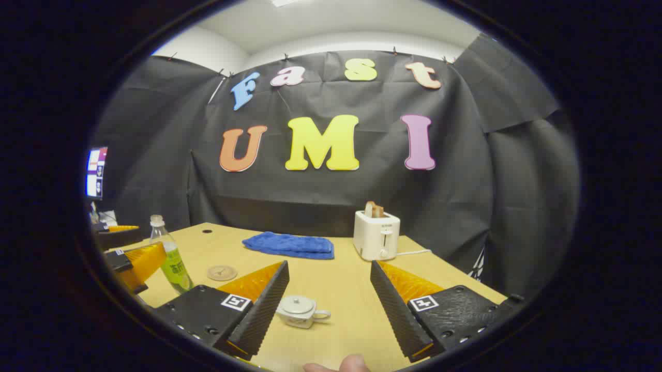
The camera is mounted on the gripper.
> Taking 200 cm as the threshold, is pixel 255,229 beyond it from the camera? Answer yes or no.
No.
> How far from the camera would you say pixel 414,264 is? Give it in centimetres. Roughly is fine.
About 45 cm.
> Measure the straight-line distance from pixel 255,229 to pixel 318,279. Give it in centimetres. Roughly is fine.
About 52 cm.
